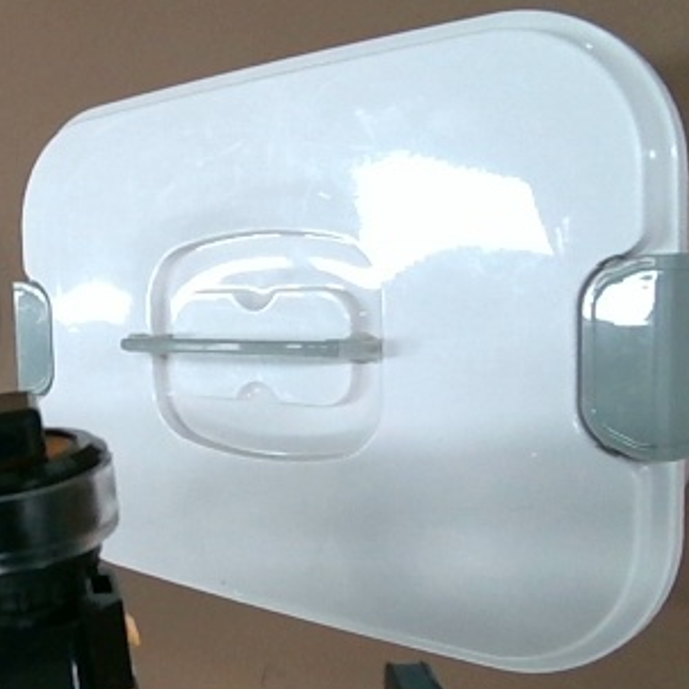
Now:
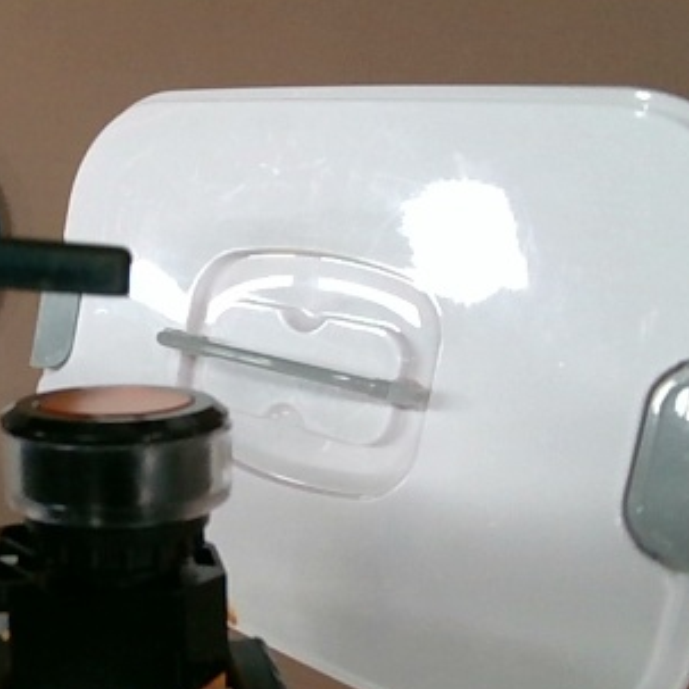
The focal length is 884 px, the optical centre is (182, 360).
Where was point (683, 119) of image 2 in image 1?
[555, 31]
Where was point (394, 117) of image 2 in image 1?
[295, 87]
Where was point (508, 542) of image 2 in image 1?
[481, 468]
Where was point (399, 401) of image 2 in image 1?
[355, 356]
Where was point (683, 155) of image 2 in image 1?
[561, 65]
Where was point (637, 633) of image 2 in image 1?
[616, 529]
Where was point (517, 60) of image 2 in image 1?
[421, 3]
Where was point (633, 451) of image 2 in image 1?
[575, 356]
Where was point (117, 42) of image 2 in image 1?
[48, 70]
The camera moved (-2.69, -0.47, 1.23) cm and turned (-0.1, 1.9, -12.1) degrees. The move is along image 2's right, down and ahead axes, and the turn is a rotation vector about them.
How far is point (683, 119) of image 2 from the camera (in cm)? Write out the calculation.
Match in image 1: (555, 31)
Lens distortion: small
With the camera's turn undone = (555, 31) rotated by (0.1, -1.9, 12.1) degrees = (581, 115)
Parallax in x = 581 − 683 = -102 px
Pixels from centre = 581 − 182 = 399 px
Depth = (focal length × move right − pixels from centre × move ahead) / parallax = (884 × (-2.69) − 399 × 1.23) / (-102) = (-2377.96 − 490.77) / (-102) = -2868.73 / (-102) = 28.1 cm
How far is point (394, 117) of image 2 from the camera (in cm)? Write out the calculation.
Match in image 1: (295, 87)
Lens distortion: small
With the camera's turn undone = (295, 87) rotated by (0.1, -1.9, 12.1) degrees = (320, 113)
Parallax in x = 320 − 394 = -74 px
Pixels from centre = 320 − 182 = 138 px
Depth = (focal length × move right − pixels from centre × move ahead) / parallax = (884 × (-2.69) − 138 × 1.23) / (-74) = (-2377.96 − 169.74) / (-74) = -2547.7 / (-74) = 34.4 cm
